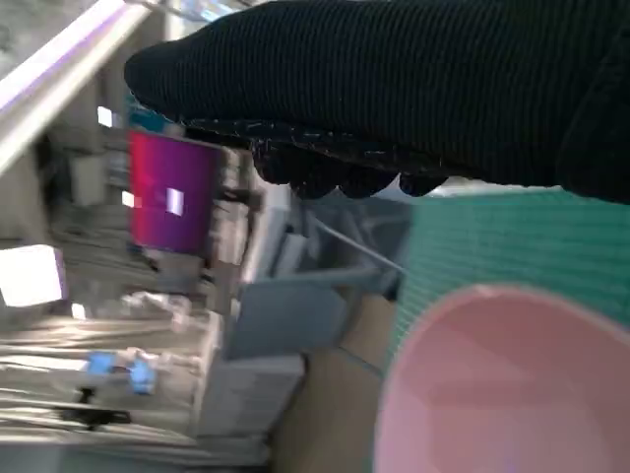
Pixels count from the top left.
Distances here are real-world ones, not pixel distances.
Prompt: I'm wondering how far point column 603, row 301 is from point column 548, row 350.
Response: Around 4.3 inches.

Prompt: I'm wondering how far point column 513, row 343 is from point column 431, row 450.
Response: Around 3.8 inches.

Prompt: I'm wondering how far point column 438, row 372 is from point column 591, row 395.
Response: Around 3.4 inches.

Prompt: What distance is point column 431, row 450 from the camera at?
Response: Around 10.6 inches.

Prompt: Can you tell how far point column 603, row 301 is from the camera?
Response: Around 11.5 inches.

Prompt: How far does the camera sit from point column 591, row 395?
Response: Around 8.3 inches.

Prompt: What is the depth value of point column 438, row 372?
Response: Around 10.6 inches.

